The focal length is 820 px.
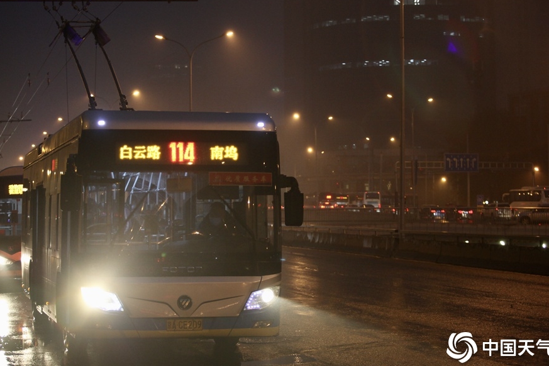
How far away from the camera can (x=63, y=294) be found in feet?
29.5

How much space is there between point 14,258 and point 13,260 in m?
0.04

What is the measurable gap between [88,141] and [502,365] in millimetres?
4943

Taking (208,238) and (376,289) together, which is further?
(376,289)

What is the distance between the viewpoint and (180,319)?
8.17 meters

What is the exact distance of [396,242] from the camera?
92.9 ft

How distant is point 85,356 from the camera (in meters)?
9.00

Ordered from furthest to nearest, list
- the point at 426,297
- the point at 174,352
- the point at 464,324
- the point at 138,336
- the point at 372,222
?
1. the point at 372,222
2. the point at 426,297
3. the point at 464,324
4. the point at 174,352
5. the point at 138,336

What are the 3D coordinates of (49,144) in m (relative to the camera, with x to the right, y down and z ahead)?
(-3.10, -0.52, 11.26)

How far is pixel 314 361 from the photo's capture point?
8868 mm

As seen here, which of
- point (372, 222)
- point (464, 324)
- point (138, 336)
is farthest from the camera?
point (372, 222)

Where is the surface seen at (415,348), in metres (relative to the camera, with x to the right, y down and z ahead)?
(1.68, 1.96, 9.72)

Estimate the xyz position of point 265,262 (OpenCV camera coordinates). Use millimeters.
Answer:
(-90, 813, 8351)

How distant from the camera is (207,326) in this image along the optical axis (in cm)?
822

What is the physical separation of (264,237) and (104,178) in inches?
68.8

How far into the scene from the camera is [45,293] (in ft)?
35.8

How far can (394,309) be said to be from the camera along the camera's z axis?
13.6 meters

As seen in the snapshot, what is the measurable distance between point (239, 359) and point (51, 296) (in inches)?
107

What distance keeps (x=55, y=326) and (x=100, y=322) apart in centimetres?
300

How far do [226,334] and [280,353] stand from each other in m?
1.42

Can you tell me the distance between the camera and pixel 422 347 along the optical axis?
32.0ft

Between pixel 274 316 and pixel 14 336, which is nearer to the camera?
pixel 274 316

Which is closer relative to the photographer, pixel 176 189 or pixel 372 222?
pixel 176 189
